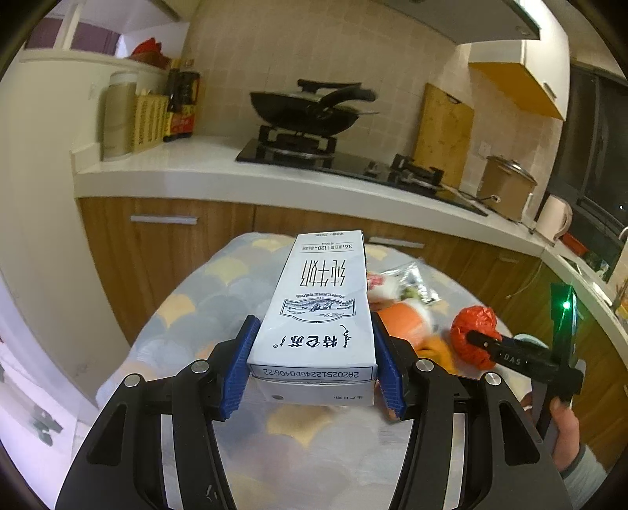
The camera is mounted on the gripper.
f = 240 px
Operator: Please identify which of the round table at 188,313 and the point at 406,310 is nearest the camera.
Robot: The point at 406,310 is closer.
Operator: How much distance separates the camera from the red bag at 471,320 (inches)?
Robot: Roughly 10.8 in.
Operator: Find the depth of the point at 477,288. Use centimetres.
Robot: Around 67.8 cm.
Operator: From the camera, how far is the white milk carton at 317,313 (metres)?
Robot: The white milk carton at 317,313 sits about 0.112 m away.
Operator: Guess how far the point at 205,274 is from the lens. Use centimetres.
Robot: I'd say 29.9 cm.
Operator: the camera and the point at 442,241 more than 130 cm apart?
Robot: no
